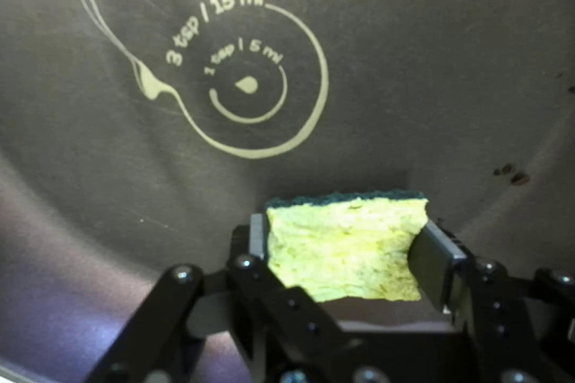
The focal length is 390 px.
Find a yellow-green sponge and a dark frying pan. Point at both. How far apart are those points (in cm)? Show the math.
Yellow-green sponge: at (343, 250), depth: about 15.7 cm
Dark frying pan: at (82, 133), depth: about 16.2 cm
Difference in the image plane: about 11.8 cm
Depth difference = 16.2 - 15.7 = 0.5 cm
Distance = sqrt(difference in the image plane^2 + depth difference^2) = sqrt(11.8^2 + 0.5^2) = 11.8 cm
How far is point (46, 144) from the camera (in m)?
0.167
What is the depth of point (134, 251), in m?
0.194
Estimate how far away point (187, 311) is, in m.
0.100
